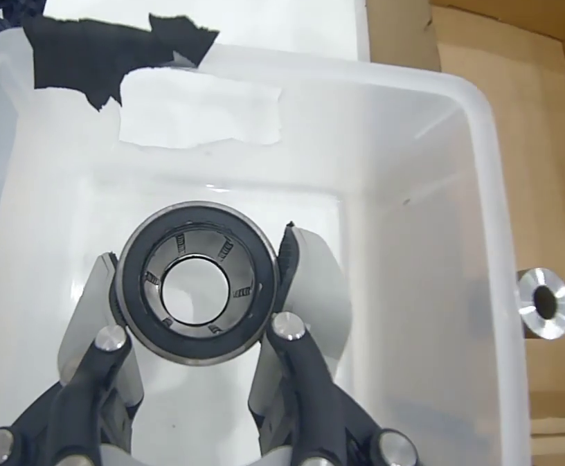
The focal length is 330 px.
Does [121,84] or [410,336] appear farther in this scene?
[410,336]

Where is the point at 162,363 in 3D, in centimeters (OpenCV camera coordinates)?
(-6.8, 7.4, 17.3)

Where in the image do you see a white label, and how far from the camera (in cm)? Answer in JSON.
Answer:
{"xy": [201, 113], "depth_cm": 14.6}

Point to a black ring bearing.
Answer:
(198, 282)

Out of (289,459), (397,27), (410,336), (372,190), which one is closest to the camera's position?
(289,459)

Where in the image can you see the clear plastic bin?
(500, 291)

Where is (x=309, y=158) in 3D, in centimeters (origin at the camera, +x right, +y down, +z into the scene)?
(1.3, -4.1, 19.1)

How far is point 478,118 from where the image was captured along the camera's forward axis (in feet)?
0.486

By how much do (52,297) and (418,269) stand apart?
0.629 ft

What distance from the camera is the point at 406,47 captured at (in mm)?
225

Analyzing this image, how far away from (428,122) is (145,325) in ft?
0.480

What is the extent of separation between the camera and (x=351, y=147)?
183 millimetres

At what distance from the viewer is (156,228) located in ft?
0.347

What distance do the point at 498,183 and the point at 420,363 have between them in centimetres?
8.3

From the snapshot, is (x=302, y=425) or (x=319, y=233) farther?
(x=319, y=233)

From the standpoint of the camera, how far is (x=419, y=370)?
160mm

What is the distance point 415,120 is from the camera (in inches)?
6.37

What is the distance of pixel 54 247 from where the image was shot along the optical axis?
0.167 meters

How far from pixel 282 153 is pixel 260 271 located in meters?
0.093

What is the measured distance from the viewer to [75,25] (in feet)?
0.333
